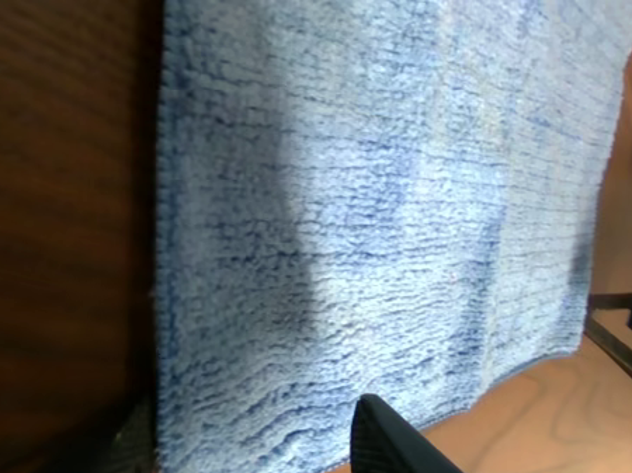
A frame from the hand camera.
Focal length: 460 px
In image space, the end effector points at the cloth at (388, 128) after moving up.
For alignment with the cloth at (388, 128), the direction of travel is right.
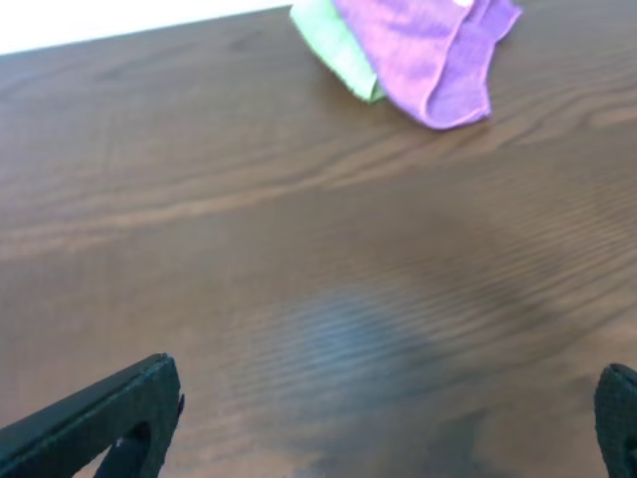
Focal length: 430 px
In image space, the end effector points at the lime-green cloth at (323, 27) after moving up.
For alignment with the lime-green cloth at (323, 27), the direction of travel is left.
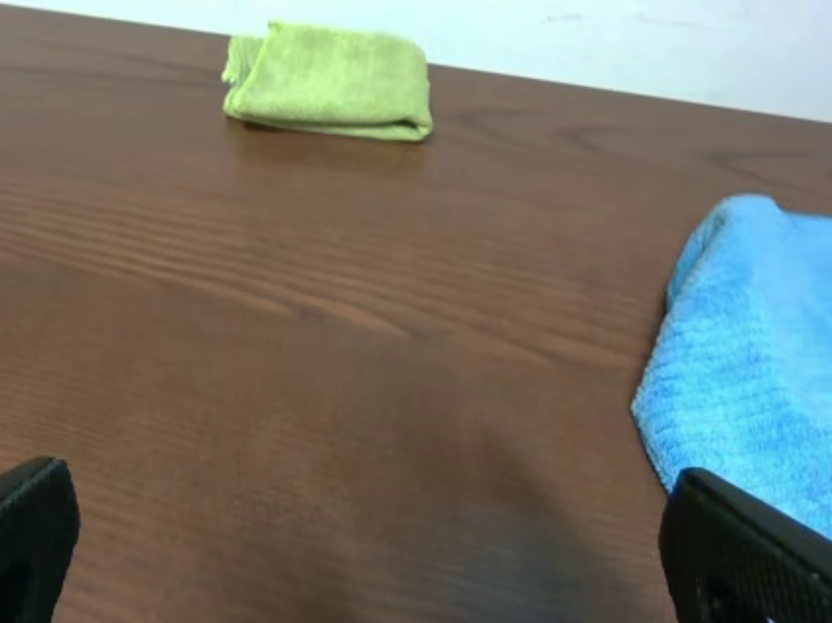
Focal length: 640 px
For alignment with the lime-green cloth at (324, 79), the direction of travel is left.
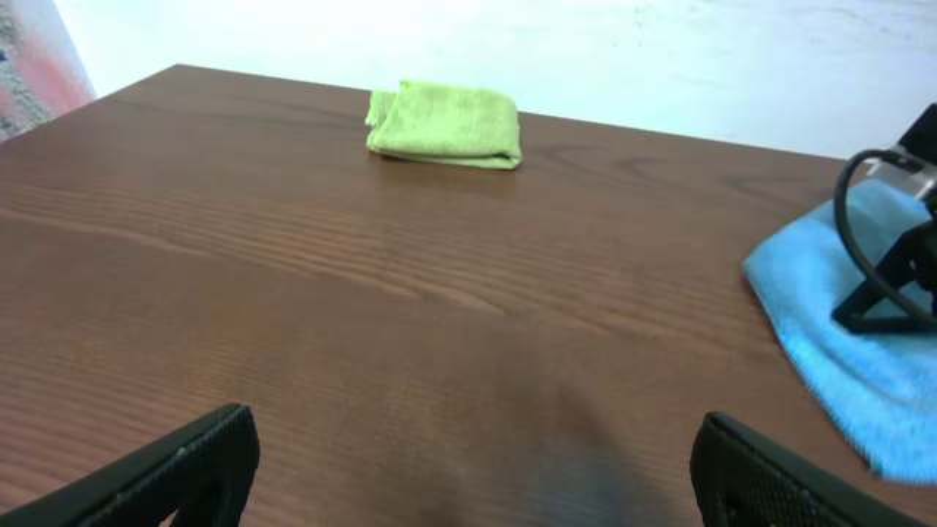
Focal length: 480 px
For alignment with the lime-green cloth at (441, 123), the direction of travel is left.
